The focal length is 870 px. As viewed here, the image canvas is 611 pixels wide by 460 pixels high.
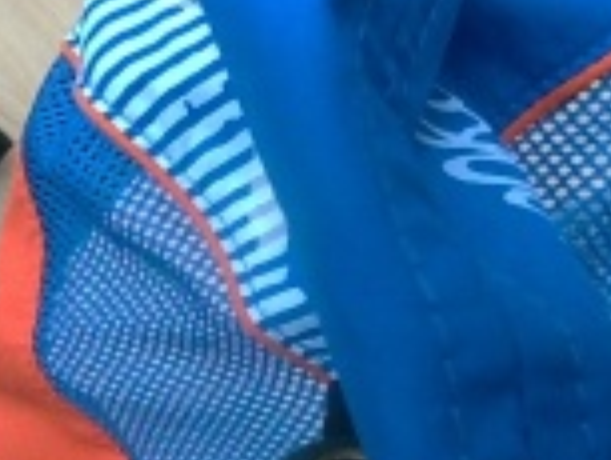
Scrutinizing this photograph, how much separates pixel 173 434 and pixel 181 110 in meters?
0.04

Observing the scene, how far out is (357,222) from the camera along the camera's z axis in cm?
7.4

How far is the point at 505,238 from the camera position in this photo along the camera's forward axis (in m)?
0.08

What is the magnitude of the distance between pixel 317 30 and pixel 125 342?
54 mm

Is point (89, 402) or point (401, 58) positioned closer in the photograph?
point (401, 58)

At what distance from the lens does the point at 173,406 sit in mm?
113

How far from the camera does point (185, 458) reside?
113mm

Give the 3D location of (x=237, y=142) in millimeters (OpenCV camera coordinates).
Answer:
(-8, -10, 102)

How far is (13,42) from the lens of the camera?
19.92 inches

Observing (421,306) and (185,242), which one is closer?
(421,306)

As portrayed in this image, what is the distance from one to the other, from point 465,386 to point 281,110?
0.098 ft

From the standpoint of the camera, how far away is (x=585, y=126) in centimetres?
9.9

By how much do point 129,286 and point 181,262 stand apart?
0.01 metres

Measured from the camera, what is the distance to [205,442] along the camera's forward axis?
0.11 meters

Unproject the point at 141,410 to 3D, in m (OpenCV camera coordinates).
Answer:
(-0.021, 0.024, 0.116)

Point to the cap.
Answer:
(413,158)

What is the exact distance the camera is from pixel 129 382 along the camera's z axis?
11.6 cm
